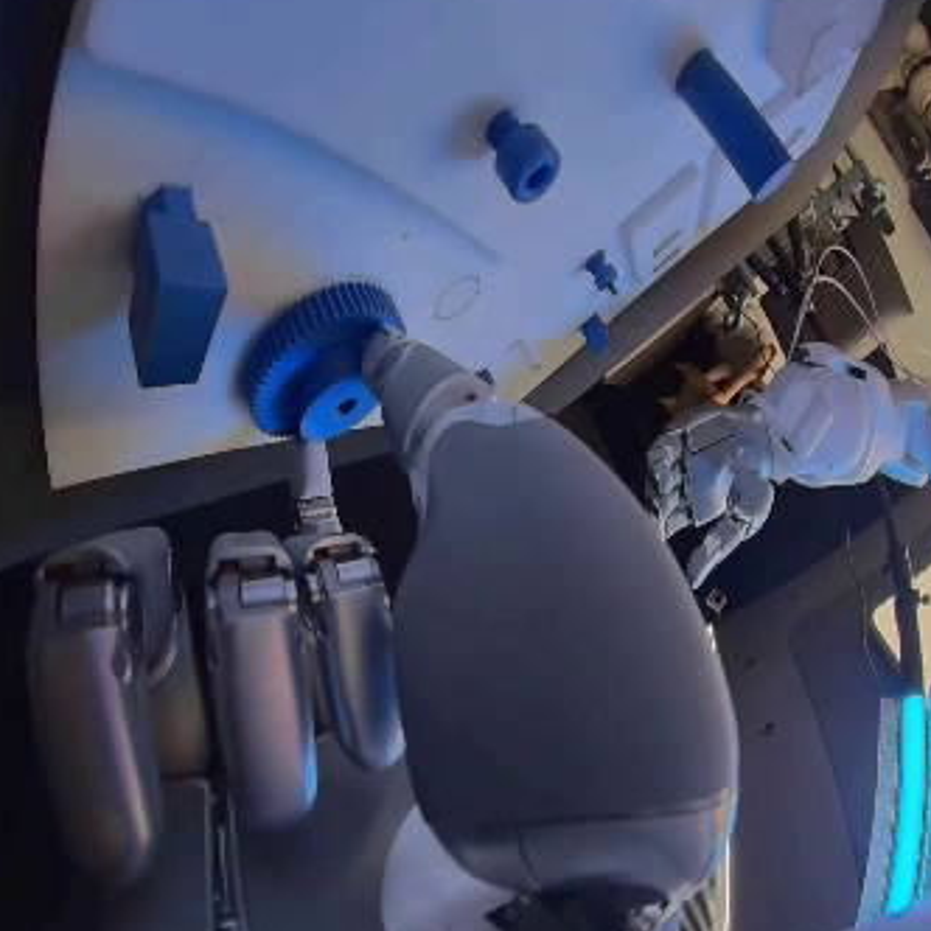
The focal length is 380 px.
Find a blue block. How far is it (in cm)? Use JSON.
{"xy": [178, 293], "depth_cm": 5.0}
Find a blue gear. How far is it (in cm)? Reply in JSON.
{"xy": [304, 371], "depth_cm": 11.4}
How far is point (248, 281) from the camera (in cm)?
8.8
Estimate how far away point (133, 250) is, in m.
0.060
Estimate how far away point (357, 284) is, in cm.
11.0
